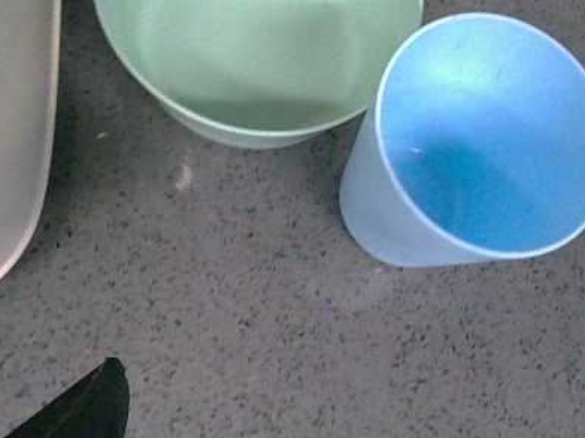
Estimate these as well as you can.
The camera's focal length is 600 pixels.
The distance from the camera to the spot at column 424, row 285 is 9.7 inches.
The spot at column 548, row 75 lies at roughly 7.7 inches from the camera.
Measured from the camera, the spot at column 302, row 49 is 10.3 inches away.
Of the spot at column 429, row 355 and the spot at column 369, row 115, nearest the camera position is the spot at column 369, row 115.
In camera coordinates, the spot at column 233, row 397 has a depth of 8.7 inches.
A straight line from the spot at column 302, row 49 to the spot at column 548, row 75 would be 4.2 inches long.
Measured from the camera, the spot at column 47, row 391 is 8.3 inches away.
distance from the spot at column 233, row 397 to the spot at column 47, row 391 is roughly 2.6 inches
